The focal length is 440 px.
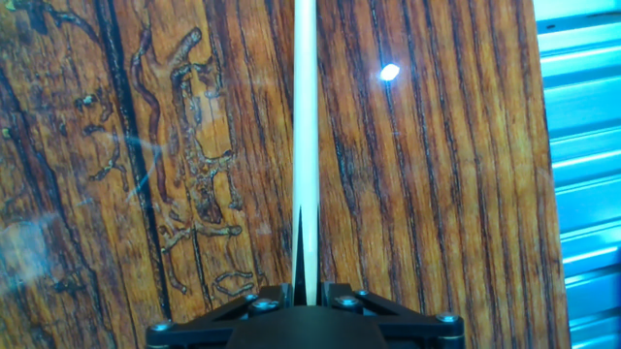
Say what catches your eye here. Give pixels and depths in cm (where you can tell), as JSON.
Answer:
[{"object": "stick", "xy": [305, 136]}, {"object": "dark wood desk", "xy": [438, 194], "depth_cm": 31.9}]

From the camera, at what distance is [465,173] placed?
320mm

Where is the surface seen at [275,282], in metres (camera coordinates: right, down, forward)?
(-0.027, 0.079, 0.307)

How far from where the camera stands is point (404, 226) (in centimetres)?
31.8

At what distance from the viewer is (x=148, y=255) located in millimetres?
287

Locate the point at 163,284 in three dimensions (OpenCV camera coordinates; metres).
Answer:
(-0.100, 0.076, 0.292)

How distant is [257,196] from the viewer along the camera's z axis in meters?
0.29

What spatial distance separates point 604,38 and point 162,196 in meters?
0.34

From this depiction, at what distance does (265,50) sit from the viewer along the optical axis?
27.9cm

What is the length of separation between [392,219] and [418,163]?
0.04 meters

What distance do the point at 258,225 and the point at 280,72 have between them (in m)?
0.10

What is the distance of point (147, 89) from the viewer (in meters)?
0.27

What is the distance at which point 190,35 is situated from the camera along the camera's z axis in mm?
269

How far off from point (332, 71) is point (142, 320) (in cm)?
20.8

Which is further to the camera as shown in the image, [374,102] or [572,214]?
[572,214]

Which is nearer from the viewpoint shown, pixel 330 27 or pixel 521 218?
pixel 330 27

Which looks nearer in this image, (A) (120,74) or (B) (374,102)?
(A) (120,74)

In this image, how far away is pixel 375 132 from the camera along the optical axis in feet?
0.99
